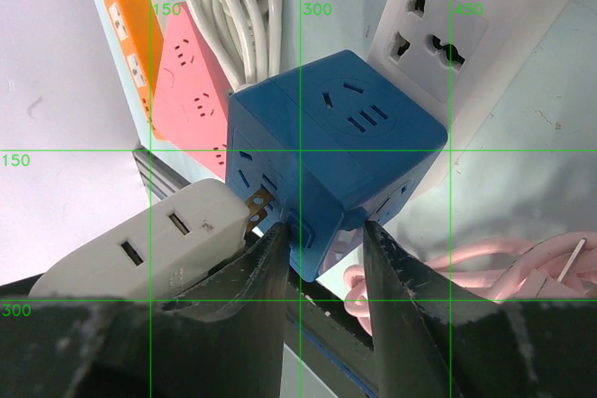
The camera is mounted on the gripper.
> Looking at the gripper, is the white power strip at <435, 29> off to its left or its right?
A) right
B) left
A) right
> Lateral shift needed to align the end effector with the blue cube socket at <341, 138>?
right: 5 mm
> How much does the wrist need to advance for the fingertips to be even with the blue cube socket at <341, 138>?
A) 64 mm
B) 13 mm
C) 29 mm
B) 13 mm
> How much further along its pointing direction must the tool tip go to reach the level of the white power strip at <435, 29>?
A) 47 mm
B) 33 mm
A) 47 mm
